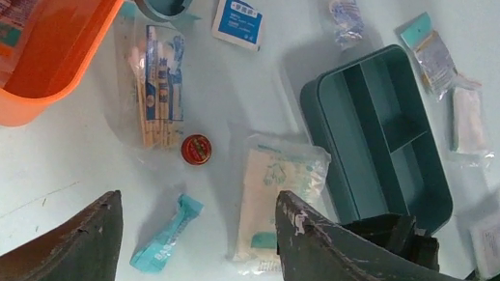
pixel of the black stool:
No black stool in this image
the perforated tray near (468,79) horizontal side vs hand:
Perforated tray not visible
